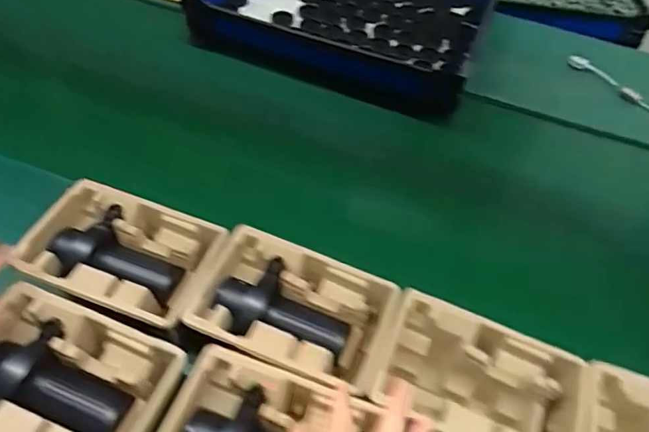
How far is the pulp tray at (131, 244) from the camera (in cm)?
66.8
